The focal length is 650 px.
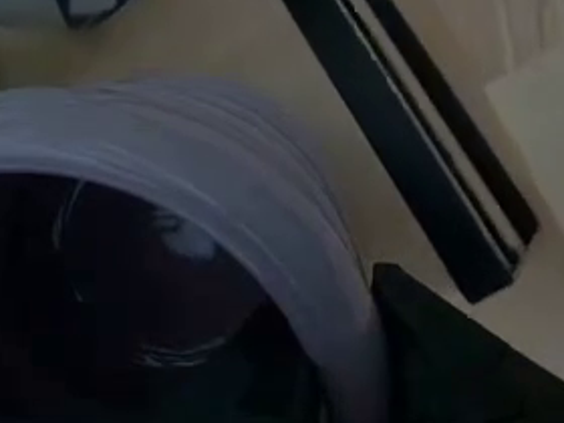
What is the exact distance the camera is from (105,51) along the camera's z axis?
222 mm

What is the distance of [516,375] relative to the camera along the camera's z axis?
0.224 feet

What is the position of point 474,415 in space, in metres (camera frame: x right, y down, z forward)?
(0.018, 0.019, 0.062)

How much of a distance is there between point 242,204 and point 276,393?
2.5cm

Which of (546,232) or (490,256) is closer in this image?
(490,256)

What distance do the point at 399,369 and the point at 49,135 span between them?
0.171 feet

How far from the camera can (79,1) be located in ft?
0.61

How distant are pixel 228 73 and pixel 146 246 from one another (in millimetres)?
76

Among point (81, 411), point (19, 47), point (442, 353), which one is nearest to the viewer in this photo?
point (442, 353)

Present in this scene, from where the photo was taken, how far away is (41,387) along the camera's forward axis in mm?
136

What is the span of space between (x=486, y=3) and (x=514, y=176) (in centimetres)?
8.5

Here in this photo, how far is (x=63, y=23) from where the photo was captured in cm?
19.1

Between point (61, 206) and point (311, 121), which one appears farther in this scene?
point (311, 121)

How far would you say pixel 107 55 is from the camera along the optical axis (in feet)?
0.73

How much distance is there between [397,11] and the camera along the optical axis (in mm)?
327

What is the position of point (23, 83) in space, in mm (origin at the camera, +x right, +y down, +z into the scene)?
(-94, -46, 236)

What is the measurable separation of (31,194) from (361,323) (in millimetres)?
83

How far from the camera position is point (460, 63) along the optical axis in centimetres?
31.5

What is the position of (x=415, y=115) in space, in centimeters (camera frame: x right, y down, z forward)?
(3.1, -2.2, 14.7)

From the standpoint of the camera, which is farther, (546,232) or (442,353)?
(546,232)

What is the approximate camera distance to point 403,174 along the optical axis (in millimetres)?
147

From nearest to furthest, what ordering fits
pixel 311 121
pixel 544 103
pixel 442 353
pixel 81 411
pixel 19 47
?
1. pixel 442 353
2. pixel 81 411
3. pixel 311 121
4. pixel 19 47
5. pixel 544 103

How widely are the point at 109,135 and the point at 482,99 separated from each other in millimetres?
265
